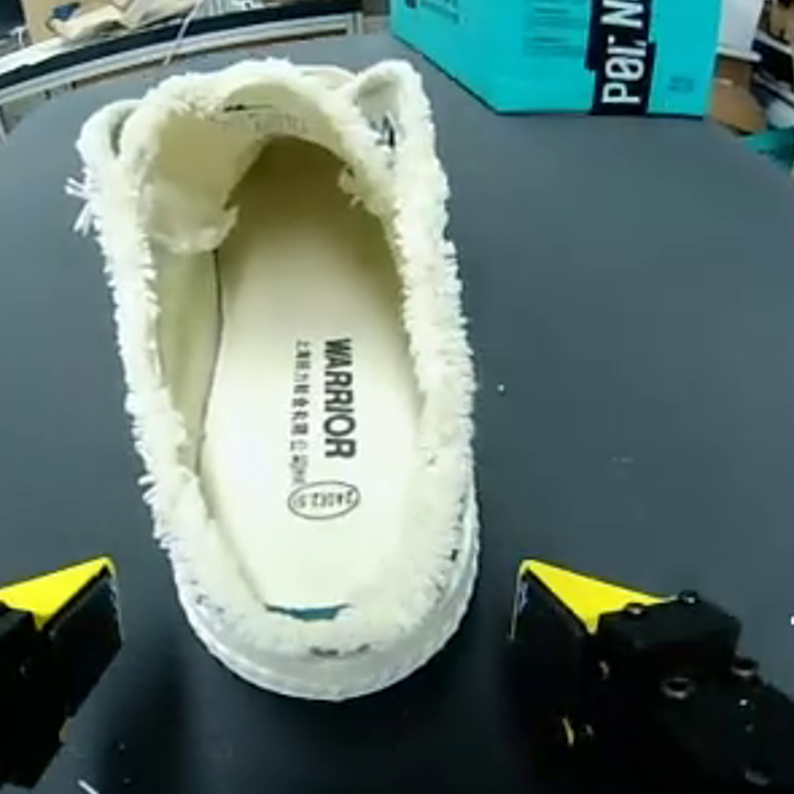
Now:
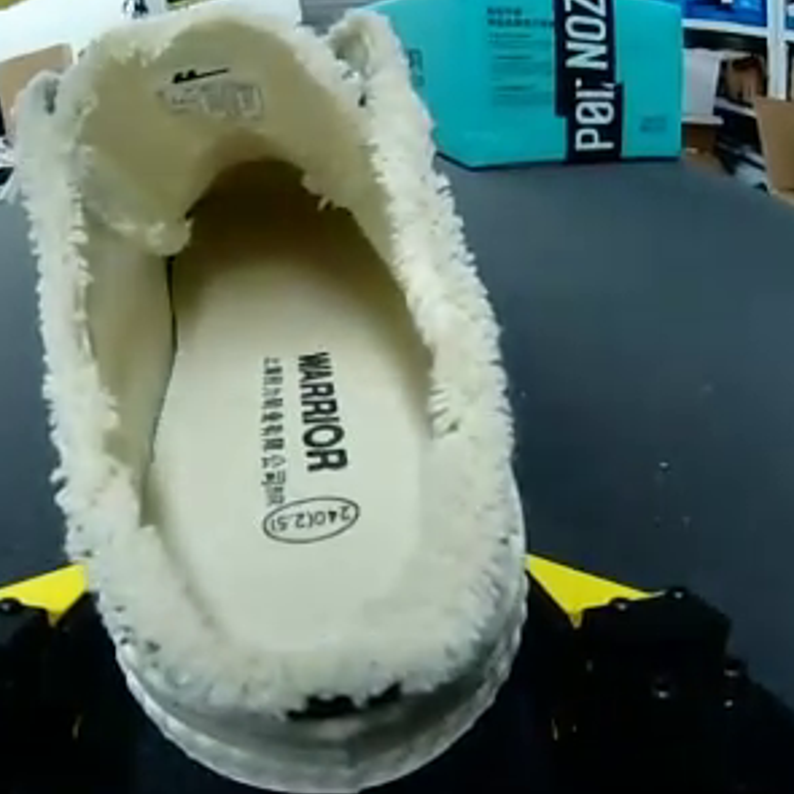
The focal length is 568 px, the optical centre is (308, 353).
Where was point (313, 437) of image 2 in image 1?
[331, 425]
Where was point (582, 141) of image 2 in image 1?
[610, 94]
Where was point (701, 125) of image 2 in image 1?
[737, 58]
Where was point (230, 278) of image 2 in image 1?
[274, 269]
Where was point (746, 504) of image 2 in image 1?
[684, 507]
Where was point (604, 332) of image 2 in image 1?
[597, 321]
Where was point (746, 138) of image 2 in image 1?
[784, 77]
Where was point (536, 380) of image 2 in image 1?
[530, 367]
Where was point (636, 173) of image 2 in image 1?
[659, 133]
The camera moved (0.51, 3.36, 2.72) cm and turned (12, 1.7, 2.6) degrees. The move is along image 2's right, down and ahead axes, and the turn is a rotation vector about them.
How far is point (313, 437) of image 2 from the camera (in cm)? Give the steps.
Same point in image 1: (331, 425)
Lens distortion: small
Corrected for the turn = (331, 425) rotated by (-12, -1.7, -2.6) degrees = (321, 550)
Disparity in y = 550 - 437 = 113 px
Pixels from centre = 550 - 353 = 197 px
Depth = (focal length · move down - pixels from centre · move ahead) / disparity = (568 · 3.36 - 197 · 2.72) / 113 = (1908.48 - 535.84) / 113 = 1372.64 / 113 = 12.1 cm
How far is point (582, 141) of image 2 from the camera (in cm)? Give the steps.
Same point in image 1: (610, 94)
Lens distortion: too large to triangulate
Depth ≈ 39.8 cm
